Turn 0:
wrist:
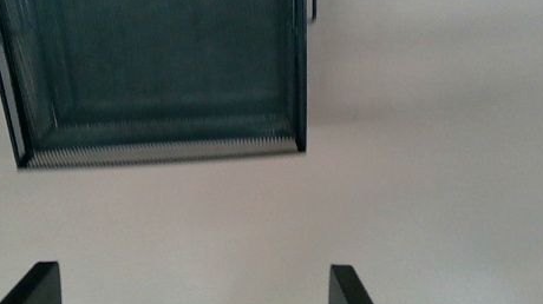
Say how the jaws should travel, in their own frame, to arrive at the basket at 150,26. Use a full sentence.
The displacement from the fingertips to the basket at 150,26 in the end-effector frame is 69 millimetres left, 110 millimetres up and 332 millimetres forward.
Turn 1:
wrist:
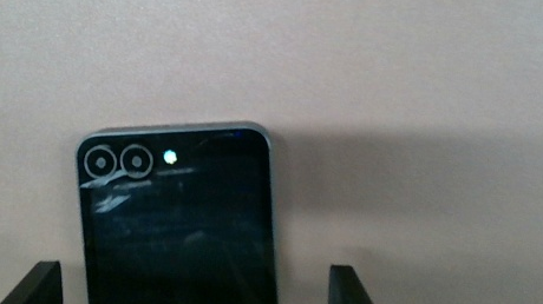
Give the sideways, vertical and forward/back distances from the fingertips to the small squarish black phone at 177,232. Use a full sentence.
The gripper-frame move from the fingertips to the small squarish black phone at 177,232 is 8 millimetres left, 13 millimetres up and 8 millimetres forward.
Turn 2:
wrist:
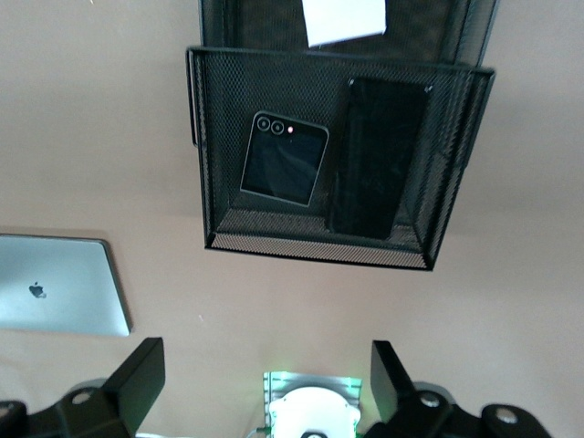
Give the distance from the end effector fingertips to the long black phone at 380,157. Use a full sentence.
The long black phone at 380,157 is located 224 millimetres from the end effector's fingertips.
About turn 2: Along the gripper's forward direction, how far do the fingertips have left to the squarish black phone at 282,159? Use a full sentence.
The fingertips would draw even with the squarish black phone at 282,159 after a forward move of 191 millimetres.
